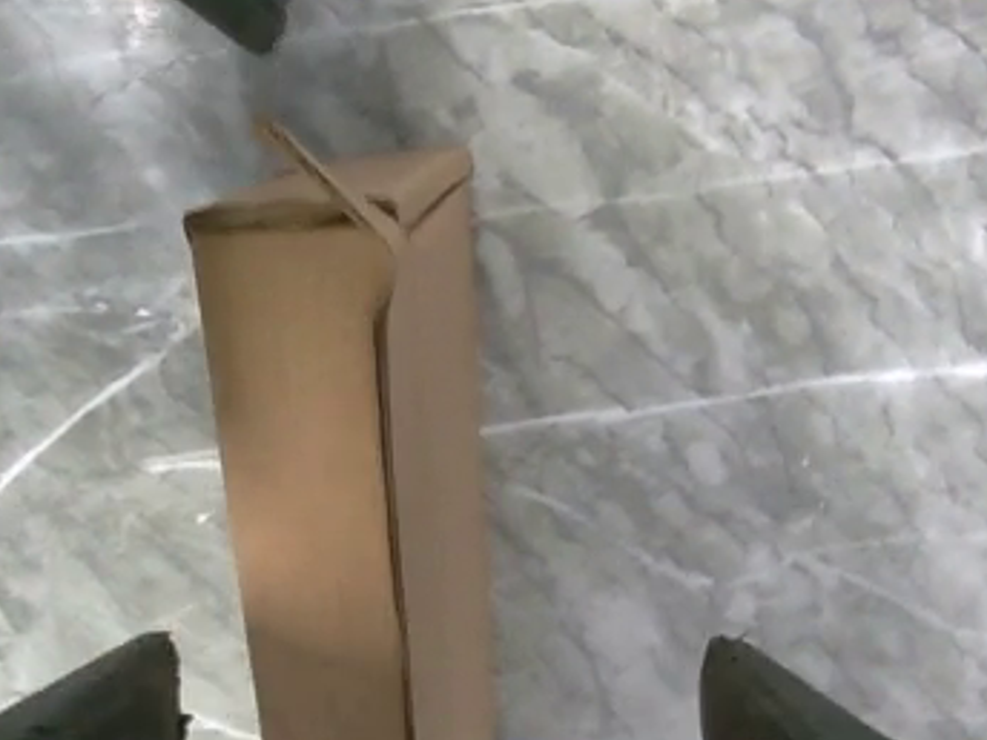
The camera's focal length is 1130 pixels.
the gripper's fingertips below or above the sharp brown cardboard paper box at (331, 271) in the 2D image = below
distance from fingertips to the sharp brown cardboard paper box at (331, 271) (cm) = 5.2
